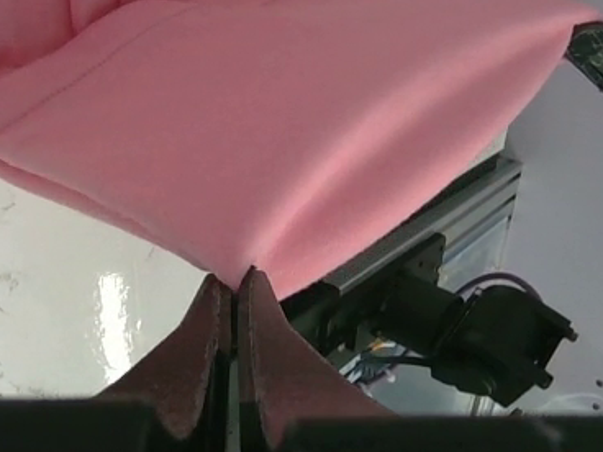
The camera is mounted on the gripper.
point [61, 99] distance to camera: 22.3 cm.
deeper object, point [2, 184] vs point [602, 125]: Point [602, 125].
point [423, 397] vs point [0, 90] nearer camera: Point [0, 90].
